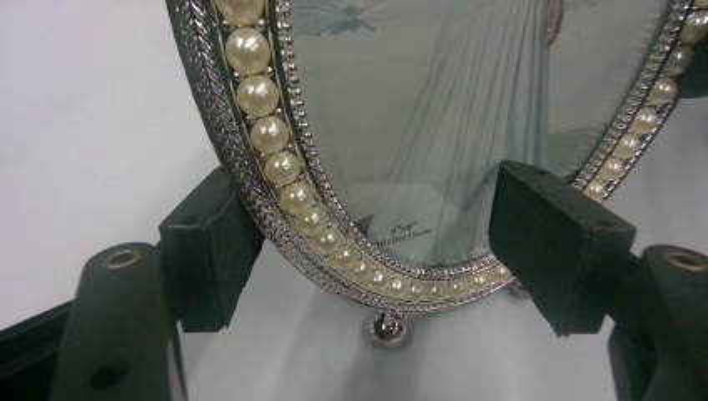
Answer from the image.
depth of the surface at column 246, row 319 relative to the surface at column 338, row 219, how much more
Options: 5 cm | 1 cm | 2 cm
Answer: 5 cm
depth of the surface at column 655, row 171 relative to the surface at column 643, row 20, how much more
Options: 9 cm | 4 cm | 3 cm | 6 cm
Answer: 9 cm
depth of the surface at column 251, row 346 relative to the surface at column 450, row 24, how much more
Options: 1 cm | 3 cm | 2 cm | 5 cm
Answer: 5 cm
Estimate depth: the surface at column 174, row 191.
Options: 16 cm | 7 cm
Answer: 16 cm
